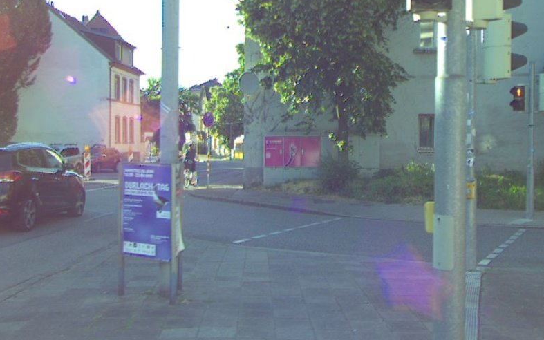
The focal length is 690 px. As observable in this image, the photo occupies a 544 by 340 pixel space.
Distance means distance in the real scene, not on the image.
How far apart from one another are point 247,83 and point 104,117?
28.2 m

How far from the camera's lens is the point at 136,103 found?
58013mm

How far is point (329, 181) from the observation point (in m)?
20.4

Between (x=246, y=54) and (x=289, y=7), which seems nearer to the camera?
(x=289, y=7)

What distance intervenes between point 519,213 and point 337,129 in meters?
9.06

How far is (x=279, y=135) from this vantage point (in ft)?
79.4

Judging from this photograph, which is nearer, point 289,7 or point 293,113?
point 289,7

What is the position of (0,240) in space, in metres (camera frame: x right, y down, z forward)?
(-4.40, 1.09, 10.75)

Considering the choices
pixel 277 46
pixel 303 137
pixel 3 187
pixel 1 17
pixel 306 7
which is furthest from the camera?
pixel 1 17

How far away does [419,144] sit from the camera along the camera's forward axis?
80.4ft

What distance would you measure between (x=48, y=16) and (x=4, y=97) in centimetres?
906

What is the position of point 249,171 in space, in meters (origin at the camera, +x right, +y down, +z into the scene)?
(-0.86, 0.05, 24.86)

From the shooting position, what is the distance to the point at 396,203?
17.7 metres

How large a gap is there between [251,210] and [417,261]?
879cm

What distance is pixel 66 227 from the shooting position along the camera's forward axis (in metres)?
12.7

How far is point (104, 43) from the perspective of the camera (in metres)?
51.7

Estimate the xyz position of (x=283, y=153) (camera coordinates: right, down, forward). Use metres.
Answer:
(0.35, -0.58, 24.22)

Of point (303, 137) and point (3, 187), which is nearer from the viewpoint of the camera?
point (3, 187)

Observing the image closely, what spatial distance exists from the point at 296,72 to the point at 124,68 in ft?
116

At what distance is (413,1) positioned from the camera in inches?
165

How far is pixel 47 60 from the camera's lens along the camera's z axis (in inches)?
1972

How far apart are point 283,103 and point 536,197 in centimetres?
1099

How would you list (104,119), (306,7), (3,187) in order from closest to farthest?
1. (3,187)
2. (306,7)
3. (104,119)
